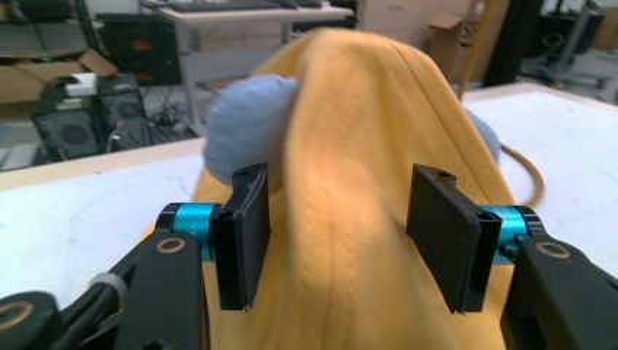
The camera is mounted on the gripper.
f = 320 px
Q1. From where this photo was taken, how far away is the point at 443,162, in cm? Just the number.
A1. 9.8

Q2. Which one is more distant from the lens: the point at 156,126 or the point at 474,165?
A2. point at 156,126

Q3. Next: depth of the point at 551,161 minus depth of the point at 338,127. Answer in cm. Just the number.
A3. 19.9

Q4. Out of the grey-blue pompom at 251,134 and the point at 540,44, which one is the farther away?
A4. point at 540,44

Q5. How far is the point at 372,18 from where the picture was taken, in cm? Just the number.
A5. 258.2

